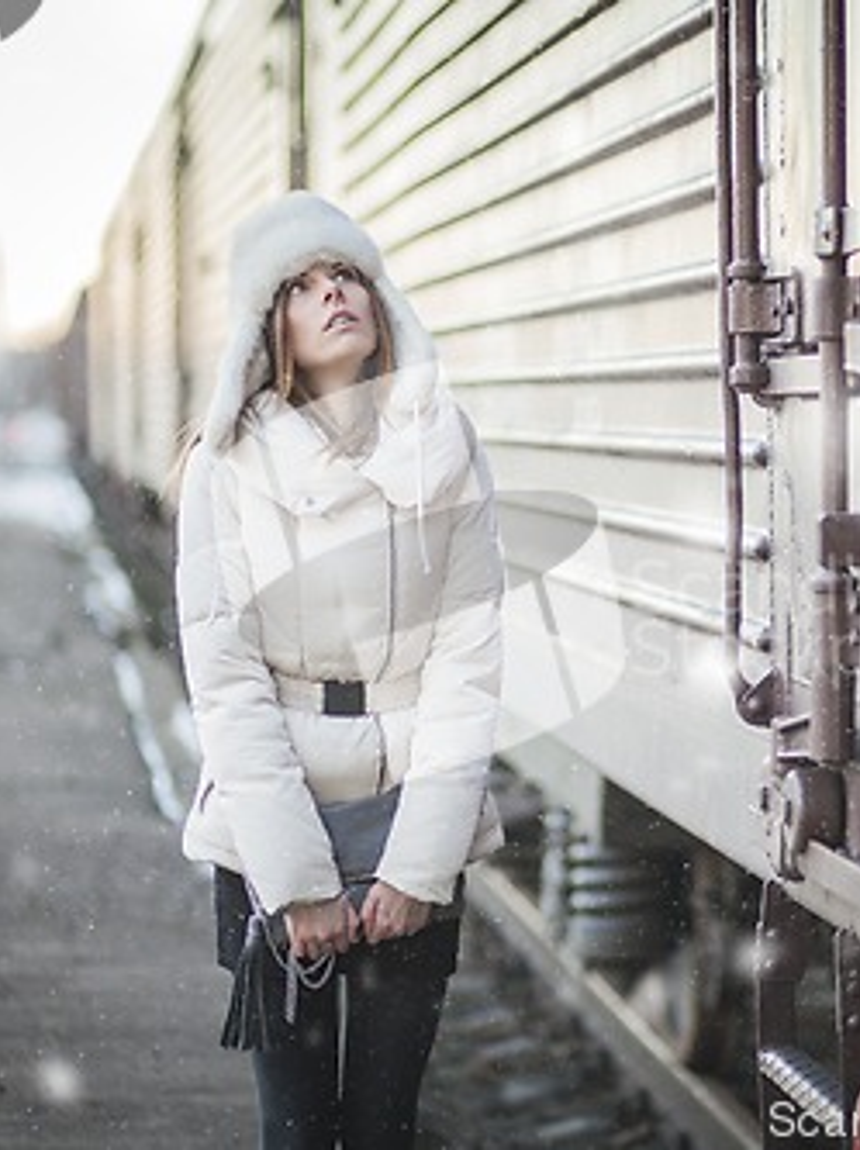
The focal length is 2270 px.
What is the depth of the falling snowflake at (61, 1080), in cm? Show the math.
Edge pixels: (34, 1080), (82, 1080)
True size ≈ 11.5 cm
Size in the image = 82 − 34 = 48 px
Distance = focal length × true size ÷ size in the image = 2270 × 11.5 ÷ 48 = 543.9 cm
